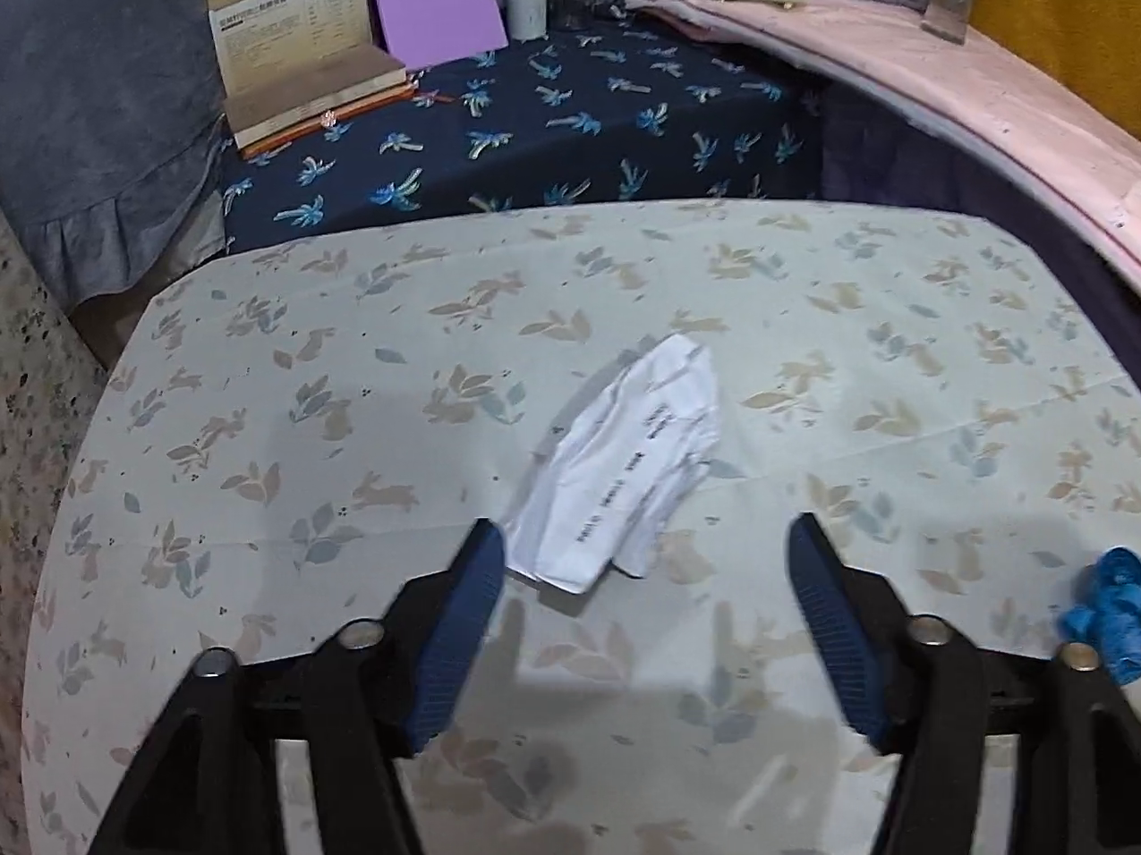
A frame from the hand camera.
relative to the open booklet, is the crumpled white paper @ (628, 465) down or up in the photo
down
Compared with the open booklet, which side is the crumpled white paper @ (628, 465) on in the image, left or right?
right
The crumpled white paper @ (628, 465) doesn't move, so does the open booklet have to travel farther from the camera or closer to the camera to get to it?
closer
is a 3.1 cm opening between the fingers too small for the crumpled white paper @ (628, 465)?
yes
